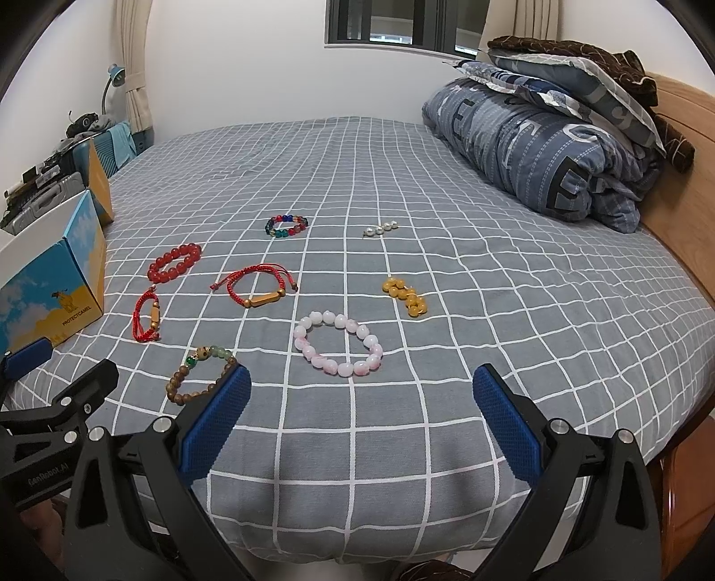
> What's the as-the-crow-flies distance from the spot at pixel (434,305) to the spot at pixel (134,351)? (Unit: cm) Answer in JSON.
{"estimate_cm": 30.9}
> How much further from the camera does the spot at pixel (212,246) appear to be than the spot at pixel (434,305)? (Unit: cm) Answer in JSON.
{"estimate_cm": 6.5}
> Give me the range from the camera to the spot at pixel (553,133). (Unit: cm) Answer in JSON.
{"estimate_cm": 40.1}
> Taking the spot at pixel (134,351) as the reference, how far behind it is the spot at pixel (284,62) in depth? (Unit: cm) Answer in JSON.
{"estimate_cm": 67.7}
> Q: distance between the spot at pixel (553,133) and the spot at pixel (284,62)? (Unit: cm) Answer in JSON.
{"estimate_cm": 112.4}
